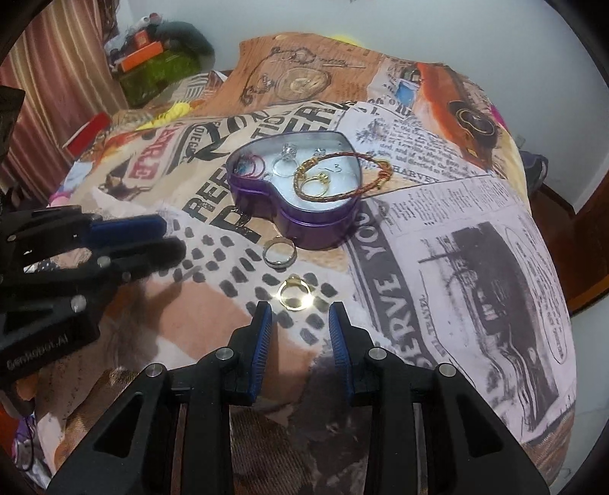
Prompt: depth of the spot at pixel (x=438, y=313)
Response: about 4.7 inches

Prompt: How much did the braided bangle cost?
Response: Can't tell from the photo.

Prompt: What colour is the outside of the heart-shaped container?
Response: The outside of the container is purple.

Prompt: Is the purple heart-shaped tin @ (x=315, y=228) out past 8 inches from the camera? True or false?
Response: false

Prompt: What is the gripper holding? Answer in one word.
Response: Nothing

Prompt: Does the gap between the lens and the spot at pixel (x=216, y=228) exceed 3.1 inches? True or false?
Response: true

